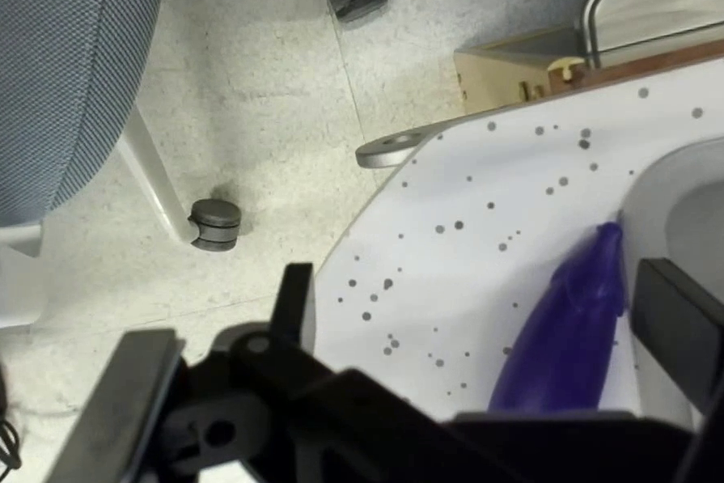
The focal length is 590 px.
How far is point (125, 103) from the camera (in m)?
0.35
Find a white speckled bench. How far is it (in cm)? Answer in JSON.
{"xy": [420, 263], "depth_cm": 21.0}
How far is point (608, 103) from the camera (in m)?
0.19
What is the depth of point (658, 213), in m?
0.19
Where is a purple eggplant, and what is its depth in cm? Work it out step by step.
Pixel: (565, 328)
Endpoints: (534, 309), (613, 339)
Span in the image = √((613 − 534)² + (339 − 309)²) = 85 px
Physical span ≈ 2.5 cm
Distance = focal length × physical span ÷ span in the image = 590 × 2.5 ÷ 85 = 17.4 cm
